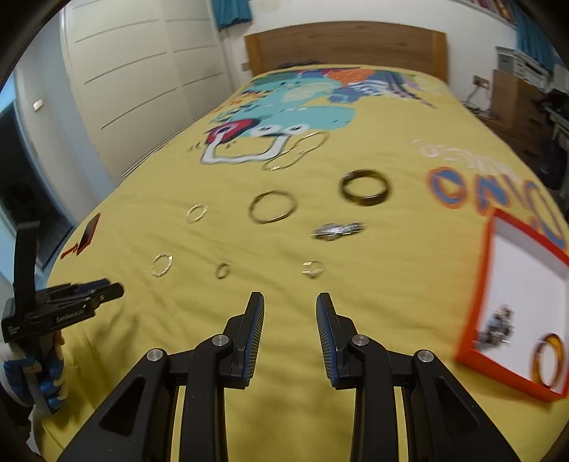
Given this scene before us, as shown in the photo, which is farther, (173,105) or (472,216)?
(173,105)

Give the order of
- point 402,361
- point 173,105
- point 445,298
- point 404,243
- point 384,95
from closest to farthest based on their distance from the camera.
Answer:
point 402,361
point 445,298
point 404,243
point 384,95
point 173,105

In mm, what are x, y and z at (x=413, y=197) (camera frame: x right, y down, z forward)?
(179, -66, 277)

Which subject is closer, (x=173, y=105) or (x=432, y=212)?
(x=432, y=212)

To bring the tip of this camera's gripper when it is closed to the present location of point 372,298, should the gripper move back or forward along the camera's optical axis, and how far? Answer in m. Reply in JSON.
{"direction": "forward", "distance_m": 0.068}

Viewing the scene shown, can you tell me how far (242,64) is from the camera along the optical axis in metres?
1.43

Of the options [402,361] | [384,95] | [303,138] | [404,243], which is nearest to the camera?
[402,361]

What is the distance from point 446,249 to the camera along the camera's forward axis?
21.3 centimetres

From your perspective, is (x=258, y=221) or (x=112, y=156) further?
(x=112, y=156)

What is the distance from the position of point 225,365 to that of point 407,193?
0.31m

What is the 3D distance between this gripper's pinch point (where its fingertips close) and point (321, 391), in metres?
0.09

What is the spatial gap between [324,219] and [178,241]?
0.723 ft

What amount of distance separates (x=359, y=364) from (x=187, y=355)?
0.220 feet

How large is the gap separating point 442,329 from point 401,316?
0.05m

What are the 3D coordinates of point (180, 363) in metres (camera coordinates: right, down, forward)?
(-0.043, 0.047, 0.069)

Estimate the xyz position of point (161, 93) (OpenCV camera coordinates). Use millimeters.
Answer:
(-797, -930, 956)

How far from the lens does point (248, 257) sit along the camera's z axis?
26.3cm

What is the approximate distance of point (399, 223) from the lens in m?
0.25

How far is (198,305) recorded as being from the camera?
0.23 meters

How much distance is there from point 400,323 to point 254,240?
7.75 inches

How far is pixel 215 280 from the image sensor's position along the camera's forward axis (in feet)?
0.82

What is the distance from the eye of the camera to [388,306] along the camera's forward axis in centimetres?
18.8

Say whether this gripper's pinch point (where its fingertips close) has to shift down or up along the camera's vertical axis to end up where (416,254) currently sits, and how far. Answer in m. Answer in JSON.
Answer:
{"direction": "up", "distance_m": 0.023}

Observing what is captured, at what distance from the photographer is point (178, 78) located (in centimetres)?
102.7

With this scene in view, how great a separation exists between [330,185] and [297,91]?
0.87m

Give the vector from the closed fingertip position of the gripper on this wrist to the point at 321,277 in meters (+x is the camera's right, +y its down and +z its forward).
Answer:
(0.033, 0.000, 0.097)

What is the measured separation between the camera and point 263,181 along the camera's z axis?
363mm
